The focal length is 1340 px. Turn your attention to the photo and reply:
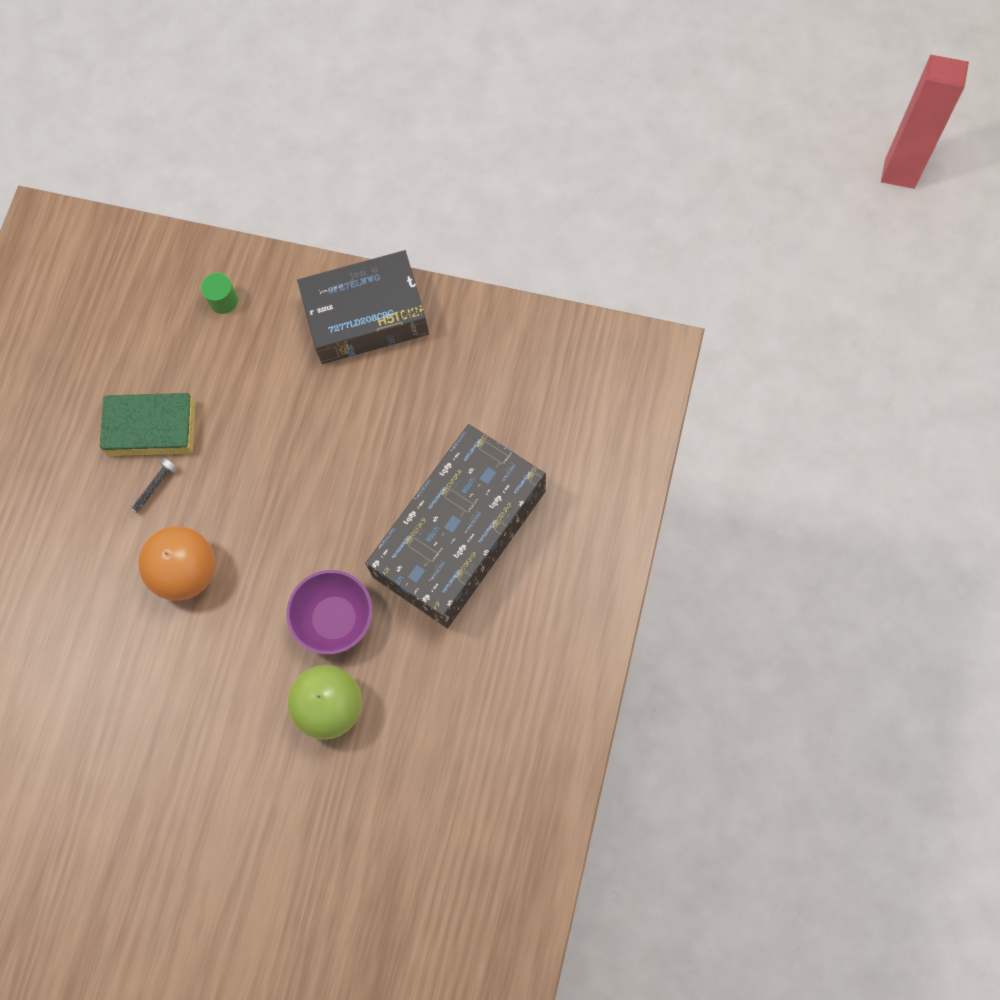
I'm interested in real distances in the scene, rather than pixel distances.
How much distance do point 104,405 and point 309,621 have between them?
0.317 meters

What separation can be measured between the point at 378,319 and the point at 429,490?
20.2 cm

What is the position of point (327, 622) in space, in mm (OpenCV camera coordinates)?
(-172, 122, 1342)

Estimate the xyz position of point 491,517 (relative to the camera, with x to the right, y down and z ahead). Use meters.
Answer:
(-0.008, 0.017, 1.310)

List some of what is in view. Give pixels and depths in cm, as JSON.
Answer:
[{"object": "sponge", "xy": [147, 424], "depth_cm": 139.0}, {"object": "box", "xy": [363, 307], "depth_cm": 140.1}]

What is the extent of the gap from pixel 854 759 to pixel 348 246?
1266 millimetres

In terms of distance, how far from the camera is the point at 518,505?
4.305 ft

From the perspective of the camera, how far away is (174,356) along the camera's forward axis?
1.440 metres

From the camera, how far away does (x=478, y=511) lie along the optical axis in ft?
4.304

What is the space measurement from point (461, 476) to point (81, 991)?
600mm

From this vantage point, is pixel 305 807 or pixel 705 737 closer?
pixel 305 807

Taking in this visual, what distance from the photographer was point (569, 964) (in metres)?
2.089

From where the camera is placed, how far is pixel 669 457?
1.384 metres

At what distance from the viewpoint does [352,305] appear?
55.21 inches

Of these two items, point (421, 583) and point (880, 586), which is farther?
point (880, 586)

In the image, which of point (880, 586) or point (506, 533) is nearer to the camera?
point (506, 533)

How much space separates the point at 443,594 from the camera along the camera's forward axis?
1.289m

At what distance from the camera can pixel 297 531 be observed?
1.376m
